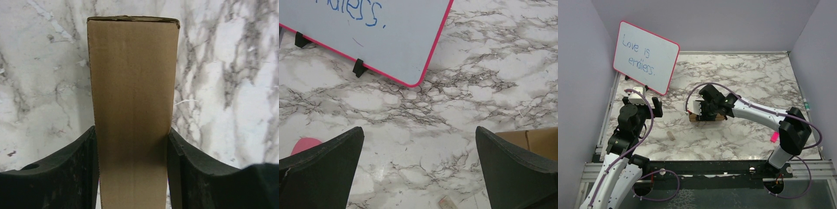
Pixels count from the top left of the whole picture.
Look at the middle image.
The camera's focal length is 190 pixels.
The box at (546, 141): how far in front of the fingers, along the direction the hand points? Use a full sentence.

Projected onto the approach axis, the distance from the fingertips to the box at (546, 141) comes to 2.5 in.

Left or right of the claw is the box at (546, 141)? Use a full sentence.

To reach the box at (546, 141), the hand has to go right.

